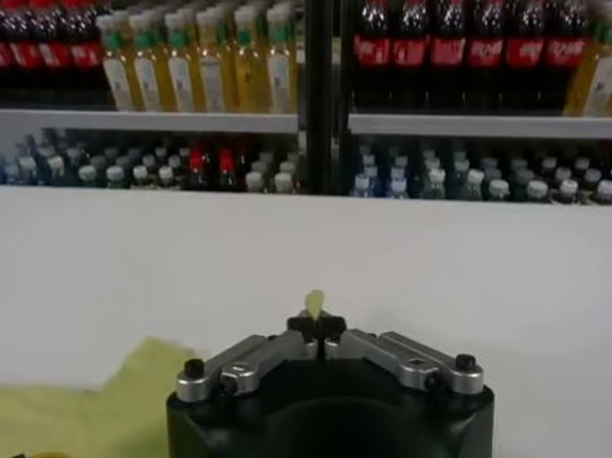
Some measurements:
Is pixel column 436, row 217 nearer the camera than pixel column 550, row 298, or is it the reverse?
pixel column 550, row 298
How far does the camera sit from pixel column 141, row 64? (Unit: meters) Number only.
0.88
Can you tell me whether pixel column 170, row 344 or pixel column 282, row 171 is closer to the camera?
pixel column 170, row 344
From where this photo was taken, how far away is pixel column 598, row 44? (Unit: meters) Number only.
0.76
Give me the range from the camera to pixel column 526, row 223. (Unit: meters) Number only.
0.35
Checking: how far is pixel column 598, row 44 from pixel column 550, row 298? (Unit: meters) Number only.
0.72
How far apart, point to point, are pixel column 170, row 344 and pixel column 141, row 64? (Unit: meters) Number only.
0.80
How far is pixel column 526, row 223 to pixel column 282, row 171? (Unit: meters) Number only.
0.72
